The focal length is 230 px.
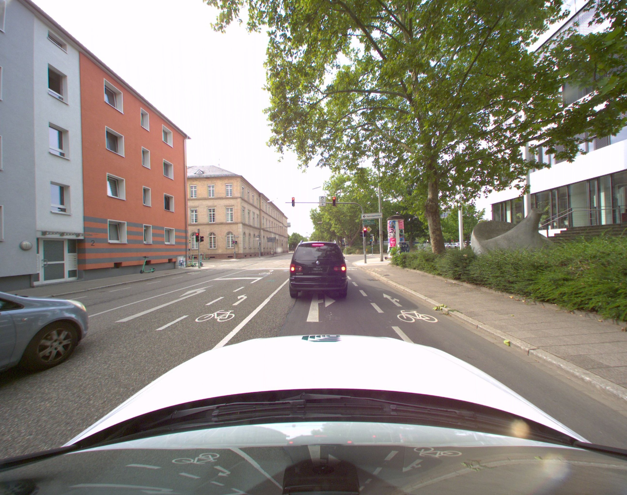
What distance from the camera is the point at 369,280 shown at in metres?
11.1

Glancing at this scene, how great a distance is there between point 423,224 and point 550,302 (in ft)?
33.1

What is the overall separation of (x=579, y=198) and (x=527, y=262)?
1829cm

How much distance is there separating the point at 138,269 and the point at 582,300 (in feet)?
69.1

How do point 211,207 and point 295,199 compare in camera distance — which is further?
point 211,207

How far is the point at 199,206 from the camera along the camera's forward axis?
38872 mm

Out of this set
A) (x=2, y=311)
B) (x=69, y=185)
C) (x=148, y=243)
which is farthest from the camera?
(x=148, y=243)

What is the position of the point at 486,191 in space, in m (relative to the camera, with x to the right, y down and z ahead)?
(8.17, -2.63, 11.36)

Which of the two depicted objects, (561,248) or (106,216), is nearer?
(561,248)

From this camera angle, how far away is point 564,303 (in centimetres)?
452

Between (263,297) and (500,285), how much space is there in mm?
6738

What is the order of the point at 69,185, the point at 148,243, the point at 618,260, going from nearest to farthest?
the point at 618,260 → the point at 69,185 → the point at 148,243

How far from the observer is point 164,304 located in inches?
259

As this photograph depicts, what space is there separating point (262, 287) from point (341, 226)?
35472mm

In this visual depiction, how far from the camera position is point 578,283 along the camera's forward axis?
4309mm

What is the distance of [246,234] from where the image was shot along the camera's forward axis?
4161cm

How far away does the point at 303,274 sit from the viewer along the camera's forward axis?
6.55 metres

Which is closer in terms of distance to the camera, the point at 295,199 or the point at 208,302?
the point at 208,302

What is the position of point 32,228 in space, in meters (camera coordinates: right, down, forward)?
(-12.38, -0.75, 10.18)

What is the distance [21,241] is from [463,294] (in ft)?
55.2

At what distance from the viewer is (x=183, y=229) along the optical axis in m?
21.5

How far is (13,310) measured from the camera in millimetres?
2779

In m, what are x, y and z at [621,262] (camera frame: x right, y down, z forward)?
(5.01, 0.27, 3.87)
